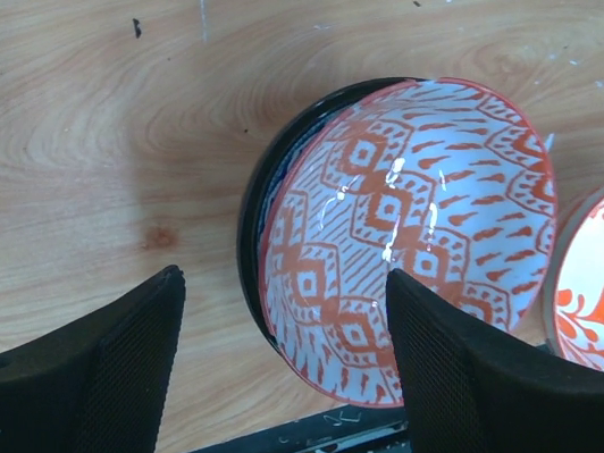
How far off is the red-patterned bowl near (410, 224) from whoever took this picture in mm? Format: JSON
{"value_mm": 217}

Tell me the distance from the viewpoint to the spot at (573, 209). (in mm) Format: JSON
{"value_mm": 228}

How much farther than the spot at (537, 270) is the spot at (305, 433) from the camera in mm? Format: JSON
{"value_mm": 82}

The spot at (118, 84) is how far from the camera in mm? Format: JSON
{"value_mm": 214}

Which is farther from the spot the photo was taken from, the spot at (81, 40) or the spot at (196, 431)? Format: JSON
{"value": "spot at (196, 431)"}

